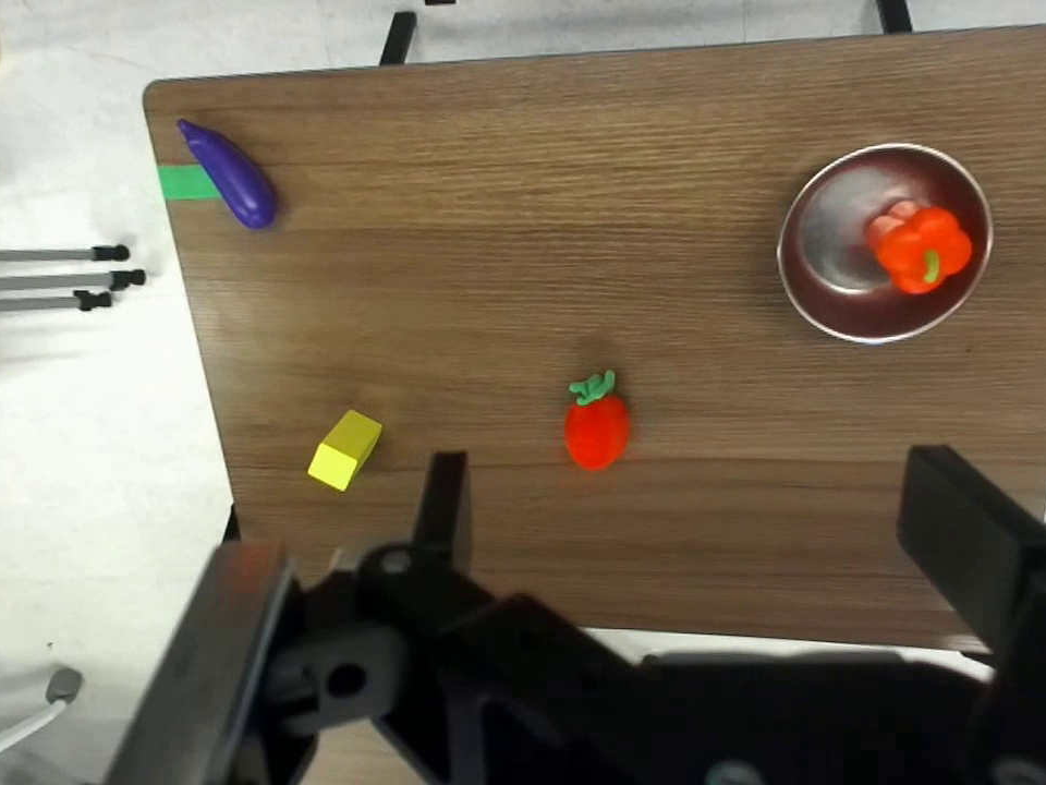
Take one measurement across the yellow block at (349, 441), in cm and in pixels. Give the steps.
Real span ≈ 6.2 cm
Edges: (322, 483), (367, 416)
Span in the image = √((367 − 322)² + (483 − 416)²) = 81 px
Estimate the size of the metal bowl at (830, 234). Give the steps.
Real span ≈ 11.9 cm
Edges: (841, 157), (928, 330)
Span in the image = √((928 − 841)² + (330 − 157)²) = 194 px
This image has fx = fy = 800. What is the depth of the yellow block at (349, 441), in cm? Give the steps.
Depth = focal length × real span / span in the image = 800 × 6.2 / 81 = 61.2 cm
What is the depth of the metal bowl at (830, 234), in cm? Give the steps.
Depth = focal length × real span / span in the image = 800 × 11.9 / 194 = 49.1 cm
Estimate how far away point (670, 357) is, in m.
0.573
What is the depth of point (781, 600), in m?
0.639
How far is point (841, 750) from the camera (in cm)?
8.3
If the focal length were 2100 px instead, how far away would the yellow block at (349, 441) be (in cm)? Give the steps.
Depth = focal length × real span / span in the image = 2100 × 6.2 / 81 = 160.7 cm
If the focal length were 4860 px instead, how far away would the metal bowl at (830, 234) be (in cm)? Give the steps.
Depth = focal length × real span / span in the image = 4860 × 11.9 / 194 = 298.1 cm
